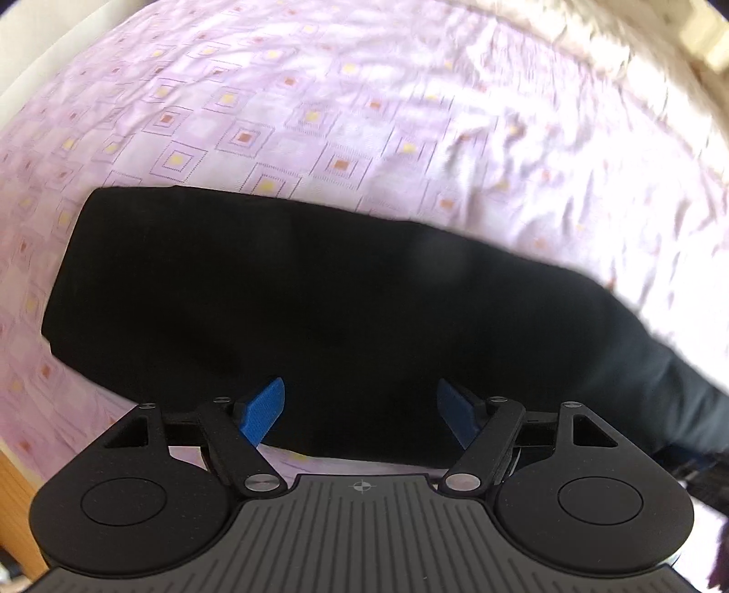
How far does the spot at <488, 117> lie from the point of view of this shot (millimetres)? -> 290 millimeters
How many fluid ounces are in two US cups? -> 16 US fluid ounces
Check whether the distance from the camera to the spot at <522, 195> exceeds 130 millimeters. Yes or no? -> yes
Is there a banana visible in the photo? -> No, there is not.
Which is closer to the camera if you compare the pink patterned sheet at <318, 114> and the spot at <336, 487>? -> the spot at <336, 487>
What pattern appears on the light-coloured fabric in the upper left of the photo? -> The fabric has a repeating pattern of nested squares or diamonds with small coloured centres.
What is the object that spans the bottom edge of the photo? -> It is a black robotic gripper with two fingers.
